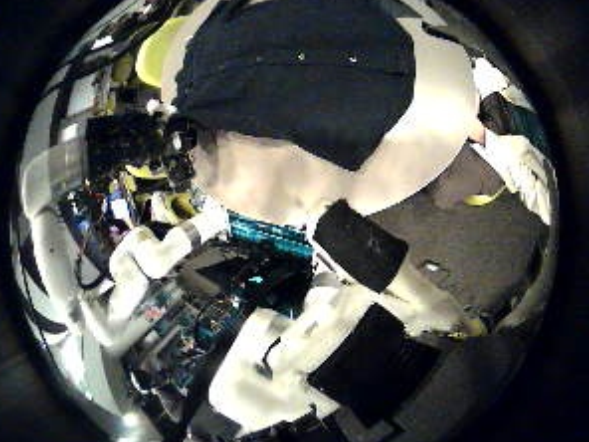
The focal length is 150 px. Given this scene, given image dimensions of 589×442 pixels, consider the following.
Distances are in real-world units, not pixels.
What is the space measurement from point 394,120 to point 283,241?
1.374 feet

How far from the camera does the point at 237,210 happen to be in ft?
1.34

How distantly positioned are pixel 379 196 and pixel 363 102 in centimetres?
16.6

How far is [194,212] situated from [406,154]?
191.0 cm

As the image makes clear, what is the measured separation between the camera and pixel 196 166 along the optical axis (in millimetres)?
399

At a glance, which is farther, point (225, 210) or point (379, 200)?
point (225, 210)

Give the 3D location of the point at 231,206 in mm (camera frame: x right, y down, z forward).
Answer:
(-181, -44, 411)

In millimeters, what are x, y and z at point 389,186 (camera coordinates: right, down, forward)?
(172, -63, 245)

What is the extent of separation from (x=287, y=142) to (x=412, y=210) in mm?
1017

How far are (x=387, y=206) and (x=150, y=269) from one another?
573 mm

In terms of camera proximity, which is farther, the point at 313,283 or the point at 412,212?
the point at 412,212

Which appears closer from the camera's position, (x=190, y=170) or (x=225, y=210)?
(x=190, y=170)

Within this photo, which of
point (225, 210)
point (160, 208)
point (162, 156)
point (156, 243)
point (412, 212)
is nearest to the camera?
point (162, 156)

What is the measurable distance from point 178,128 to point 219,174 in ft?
0.59

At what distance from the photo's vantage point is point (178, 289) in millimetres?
3781

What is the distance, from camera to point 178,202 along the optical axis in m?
1.41

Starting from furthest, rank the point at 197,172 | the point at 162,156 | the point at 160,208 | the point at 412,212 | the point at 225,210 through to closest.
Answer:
the point at 160,208
the point at 412,212
the point at 225,210
the point at 197,172
the point at 162,156

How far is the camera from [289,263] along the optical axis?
19.77 inches

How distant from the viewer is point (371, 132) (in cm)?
20.3

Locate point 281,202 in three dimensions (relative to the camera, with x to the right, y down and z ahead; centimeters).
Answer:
(-3.0, -4.4, 34.4)

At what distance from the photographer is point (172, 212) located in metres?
1.25

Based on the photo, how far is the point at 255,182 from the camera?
348mm

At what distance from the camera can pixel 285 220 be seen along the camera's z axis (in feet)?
1.19
